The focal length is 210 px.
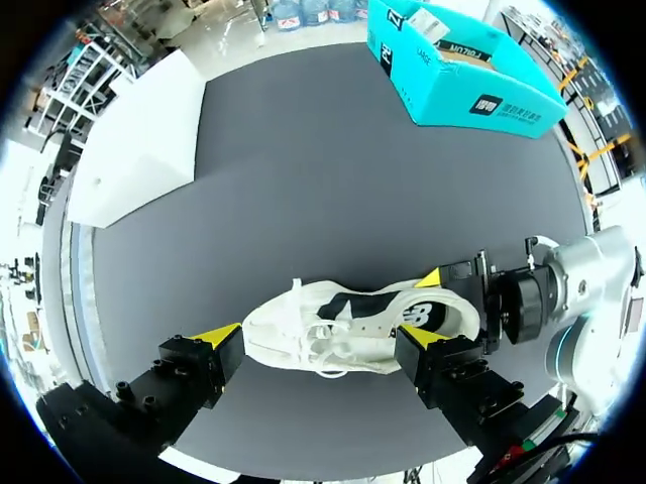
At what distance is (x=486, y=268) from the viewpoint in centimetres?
19.8

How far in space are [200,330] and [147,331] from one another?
0.541 ft

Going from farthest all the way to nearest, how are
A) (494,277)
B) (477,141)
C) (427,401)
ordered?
(477,141), (494,277), (427,401)

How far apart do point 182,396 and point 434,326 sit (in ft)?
0.900

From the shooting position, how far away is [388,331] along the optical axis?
0.588 feet

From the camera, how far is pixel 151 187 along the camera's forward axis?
28.6cm

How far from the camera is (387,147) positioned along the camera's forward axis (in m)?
0.300

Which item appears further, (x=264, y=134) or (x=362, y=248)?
(x=264, y=134)

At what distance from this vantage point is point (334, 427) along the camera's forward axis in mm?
267

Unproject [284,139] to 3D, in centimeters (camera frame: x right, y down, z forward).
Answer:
(-6.1, -17.8, 31.7)

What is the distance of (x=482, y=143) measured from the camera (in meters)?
0.284

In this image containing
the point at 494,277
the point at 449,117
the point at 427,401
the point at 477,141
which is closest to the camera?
the point at 427,401

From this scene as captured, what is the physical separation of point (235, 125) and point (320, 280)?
0.320 metres

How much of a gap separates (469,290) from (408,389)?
0.185 m

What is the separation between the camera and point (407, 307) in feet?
0.640

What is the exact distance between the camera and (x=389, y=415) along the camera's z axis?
26.1 centimetres

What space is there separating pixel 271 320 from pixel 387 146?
0.989 ft

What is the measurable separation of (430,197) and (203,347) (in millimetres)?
327

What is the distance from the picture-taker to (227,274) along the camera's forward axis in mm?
306

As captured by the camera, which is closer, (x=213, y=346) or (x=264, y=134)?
(x=213, y=346)

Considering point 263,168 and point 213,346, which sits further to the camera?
point 263,168

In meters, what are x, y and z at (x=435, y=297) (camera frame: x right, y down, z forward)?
(0.124, 0.055, 0.203)

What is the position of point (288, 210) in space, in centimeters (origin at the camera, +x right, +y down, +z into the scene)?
(-4.8, -5.4, 30.6)
